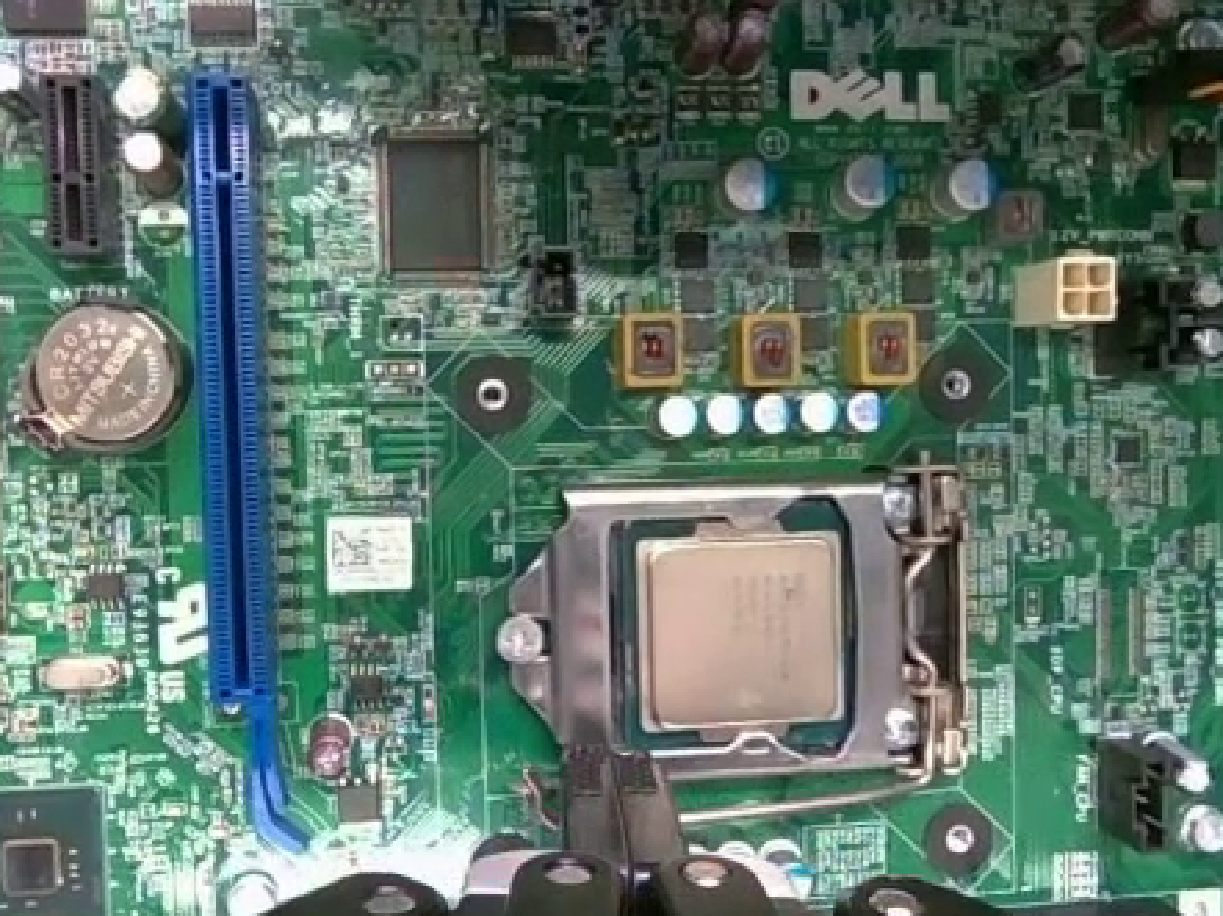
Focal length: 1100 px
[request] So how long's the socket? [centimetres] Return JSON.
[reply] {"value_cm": 7.5}
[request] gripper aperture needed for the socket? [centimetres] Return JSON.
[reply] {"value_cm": 4.6}
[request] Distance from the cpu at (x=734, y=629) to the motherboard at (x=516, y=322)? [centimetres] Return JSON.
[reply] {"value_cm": 5.8}
